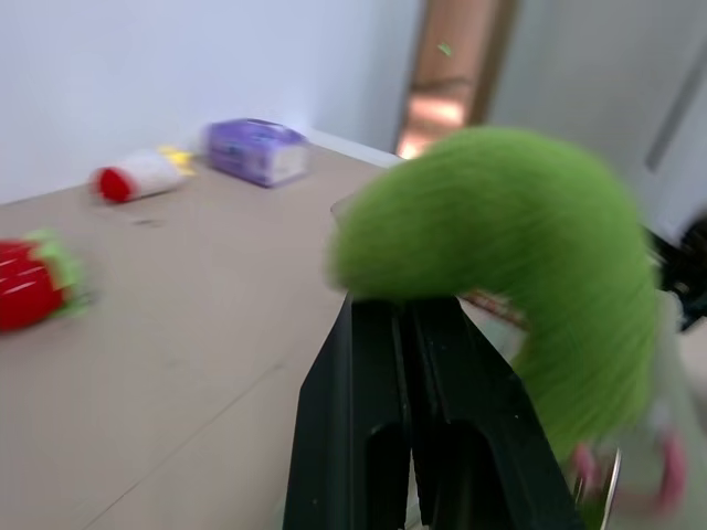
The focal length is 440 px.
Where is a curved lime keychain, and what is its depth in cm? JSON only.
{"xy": [519, 244], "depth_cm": 6.7}
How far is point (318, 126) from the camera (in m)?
0.94
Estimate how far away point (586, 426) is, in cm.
7.6
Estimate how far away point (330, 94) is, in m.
0.93
